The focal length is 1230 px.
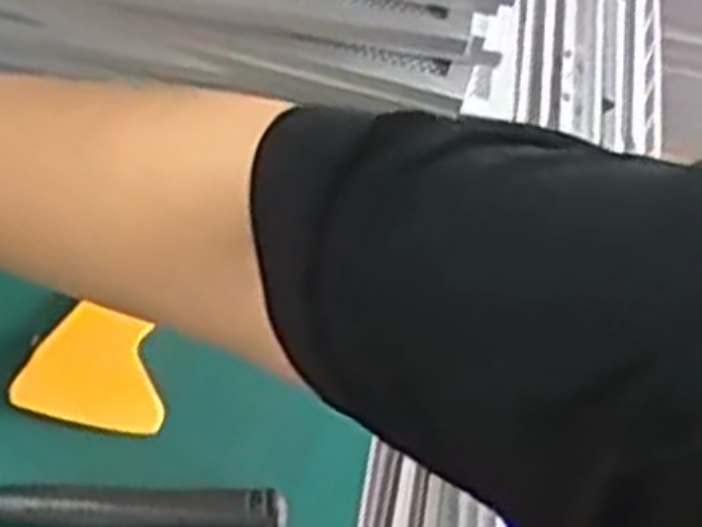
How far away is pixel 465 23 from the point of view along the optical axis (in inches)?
21.29

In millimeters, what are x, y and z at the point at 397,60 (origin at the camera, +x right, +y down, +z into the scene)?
(20, -89, 547)

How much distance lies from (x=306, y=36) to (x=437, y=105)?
0.07m

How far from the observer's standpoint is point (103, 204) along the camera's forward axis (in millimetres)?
429

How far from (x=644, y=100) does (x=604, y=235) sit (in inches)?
30.47

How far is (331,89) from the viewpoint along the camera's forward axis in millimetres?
561

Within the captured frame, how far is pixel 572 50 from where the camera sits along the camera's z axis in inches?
39.68

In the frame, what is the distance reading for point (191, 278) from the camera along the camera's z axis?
0.43 metres

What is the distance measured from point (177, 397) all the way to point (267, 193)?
0.22 m

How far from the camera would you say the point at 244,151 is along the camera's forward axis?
1.341 feet

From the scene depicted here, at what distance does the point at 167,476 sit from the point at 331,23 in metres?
0.22

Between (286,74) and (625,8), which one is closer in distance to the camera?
(286,74)

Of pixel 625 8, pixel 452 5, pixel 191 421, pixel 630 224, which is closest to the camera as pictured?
pixel 630 224

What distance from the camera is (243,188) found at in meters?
0.41

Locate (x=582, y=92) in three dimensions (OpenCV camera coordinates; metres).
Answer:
(0.184, -0.137, 1.015)

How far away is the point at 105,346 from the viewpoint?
1.905 ft

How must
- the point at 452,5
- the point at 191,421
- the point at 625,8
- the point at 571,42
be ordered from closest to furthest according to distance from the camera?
the point at 452,5 < the point at 191,421 < the point at 571,42 < the point at 625,8

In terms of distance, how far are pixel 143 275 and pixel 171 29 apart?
15.5 cm

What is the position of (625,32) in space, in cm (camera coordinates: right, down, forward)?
(23.8, -20.1, 111.0)

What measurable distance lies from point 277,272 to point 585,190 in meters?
0.10

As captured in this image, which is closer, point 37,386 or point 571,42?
point 37,386

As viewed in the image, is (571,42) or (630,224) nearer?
(630,224)

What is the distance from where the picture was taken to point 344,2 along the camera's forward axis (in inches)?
20.66
